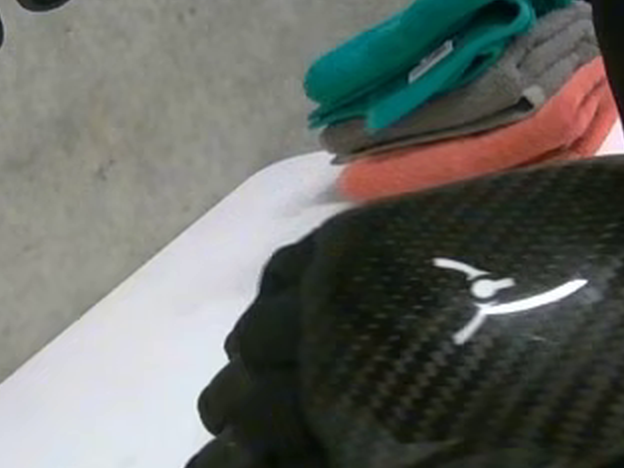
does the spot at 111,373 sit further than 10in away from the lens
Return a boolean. True
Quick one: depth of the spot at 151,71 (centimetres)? 86.8cm.
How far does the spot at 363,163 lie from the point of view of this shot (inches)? 26.2in.
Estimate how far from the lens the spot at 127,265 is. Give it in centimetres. 81.3cm.
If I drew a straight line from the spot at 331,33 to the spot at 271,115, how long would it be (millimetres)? 209mm.
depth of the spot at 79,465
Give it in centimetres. 48.7cm.
